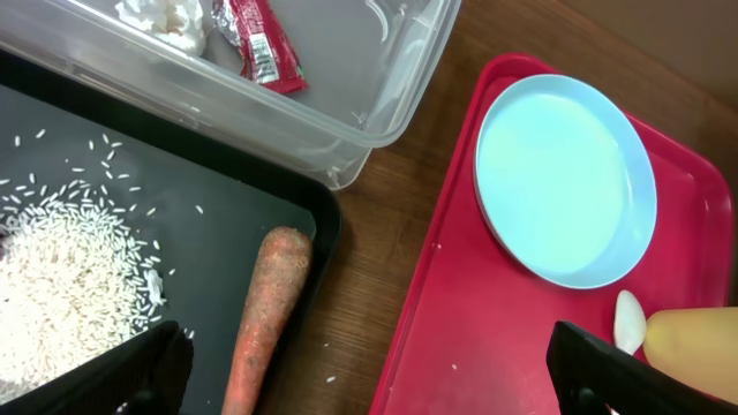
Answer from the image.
Please estimate how far the orange carrot lies ahead of the gripper tips along its pointing axis.
A) 0.225 m B) 0.477 m C) 0.106 m D) 0.050 m
-> C
How far left or right should I steer the arm to line up with the pale blue plate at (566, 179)?
A) left: 0.181 m B) right: 0.181 m
-> B
Along the approach axis only, how far from the fingertips to the pale blue plate?
A) 1.240 m B) 0.423 m C) 0.247 m D) 0.724 m
-> C
Left or right: where is the red wrapper relative to the jaws?
A) left B) right
-> A
how far forward must the claw go to be level with the red wrapper
A) 0.221 m B) 0.114 m C) 0.059 m
-> A
